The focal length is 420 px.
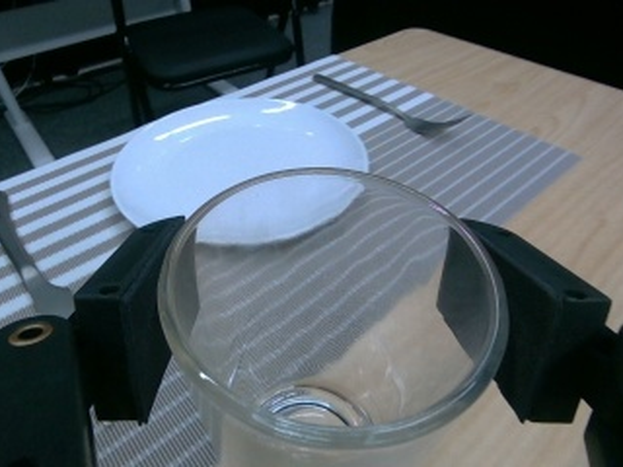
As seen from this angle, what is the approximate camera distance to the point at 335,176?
0.339 feet

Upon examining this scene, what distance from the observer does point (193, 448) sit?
0.20m

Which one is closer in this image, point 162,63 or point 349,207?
point 349,207

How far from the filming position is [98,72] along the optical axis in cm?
183.4

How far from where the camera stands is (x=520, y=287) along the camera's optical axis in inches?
3.20

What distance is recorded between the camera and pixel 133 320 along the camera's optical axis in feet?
0.23

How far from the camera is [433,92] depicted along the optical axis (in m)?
0.46

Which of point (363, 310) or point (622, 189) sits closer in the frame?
point (363, 310)

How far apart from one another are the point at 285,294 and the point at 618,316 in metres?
0.23

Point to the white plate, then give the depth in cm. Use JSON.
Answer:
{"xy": [240, 158], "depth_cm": 35.5}

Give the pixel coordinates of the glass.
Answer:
(413, 255)

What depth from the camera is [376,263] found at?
11.7cm

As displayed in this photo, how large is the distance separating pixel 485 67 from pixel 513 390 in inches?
19.79

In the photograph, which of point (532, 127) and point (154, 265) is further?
point (532, 127)

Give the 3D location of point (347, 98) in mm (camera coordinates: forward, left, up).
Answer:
(445, -37, 141)

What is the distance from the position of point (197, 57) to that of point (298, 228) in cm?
92.4

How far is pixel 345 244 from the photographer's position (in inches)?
4.60

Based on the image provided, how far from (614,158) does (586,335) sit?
0.38m

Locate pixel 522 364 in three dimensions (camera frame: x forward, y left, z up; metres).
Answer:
(0.081, -0.039, -0.024)
